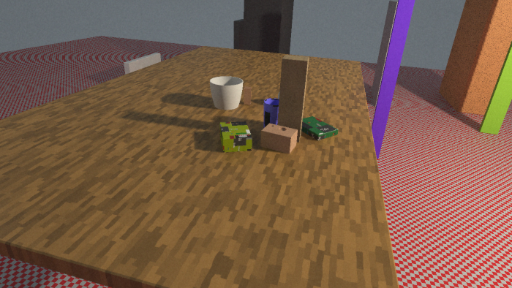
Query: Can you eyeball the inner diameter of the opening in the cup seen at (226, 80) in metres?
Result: Approximately 0.093 metres
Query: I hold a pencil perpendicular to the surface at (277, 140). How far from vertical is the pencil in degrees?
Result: Approximately 90°
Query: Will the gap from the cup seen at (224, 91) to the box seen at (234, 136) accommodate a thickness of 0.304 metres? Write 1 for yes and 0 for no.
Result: 0
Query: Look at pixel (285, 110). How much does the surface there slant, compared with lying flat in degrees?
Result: Approximately 90°
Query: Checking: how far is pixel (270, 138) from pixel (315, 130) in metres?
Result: Approximately 0.137 metres
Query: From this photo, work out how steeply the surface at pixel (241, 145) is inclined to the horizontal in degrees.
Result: Approximately 90°
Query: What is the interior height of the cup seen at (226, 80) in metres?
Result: Approximately 0.075 metres
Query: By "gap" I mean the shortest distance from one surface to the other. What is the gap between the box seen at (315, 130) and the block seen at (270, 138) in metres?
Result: Approximately 0.061 metres
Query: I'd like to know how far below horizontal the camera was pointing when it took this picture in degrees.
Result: Approximately 28°
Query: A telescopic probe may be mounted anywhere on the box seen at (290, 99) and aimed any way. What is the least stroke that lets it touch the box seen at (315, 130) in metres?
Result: Approximately 0.014 metres
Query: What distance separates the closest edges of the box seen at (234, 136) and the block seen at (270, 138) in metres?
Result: Approximately 0.024 metres
